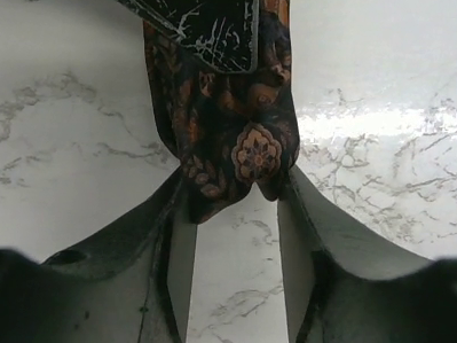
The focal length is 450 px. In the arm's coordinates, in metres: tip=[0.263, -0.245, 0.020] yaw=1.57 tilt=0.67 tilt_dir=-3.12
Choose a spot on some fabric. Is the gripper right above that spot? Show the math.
Fabric: at (229, 125)
Spot straight below the gripper: (237, 171)
Error right in the picture ≈ -0.001 m
Error up in the picture ≈ 0.021 m
Picture right, in the arm's axes = (cos(yaw), sin(yaw)) = (cos(1.57), sin(1.57)) = (0.001, 1.000)
Picture up, in the arm's axes = (-sin(yaw), cos(yaw)) = (-1.000, 0.001)
Move = error right × picture right + error up × picture up = -0.001 × (0.001, 1.000) + 0.021 × (-1.000, 0.001) = (-0.021, -0.001) m
Goal = tip + move = (0.263, -0.245) + (-0.021, -0.001) = (0.242, -0.246) m
Distance to move = √((-0.021)² + (-0.001)²) = 0.021 m
Lined up (within 0.02 m)? 0.021 ≥ 0.02, so no
